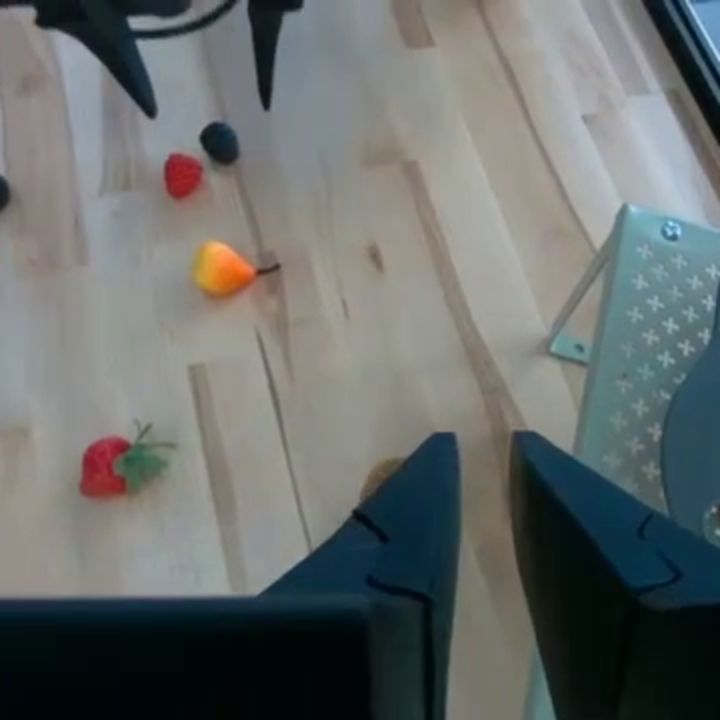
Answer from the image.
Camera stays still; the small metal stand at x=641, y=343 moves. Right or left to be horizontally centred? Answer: left
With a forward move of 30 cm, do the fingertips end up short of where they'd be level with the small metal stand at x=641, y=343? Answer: no
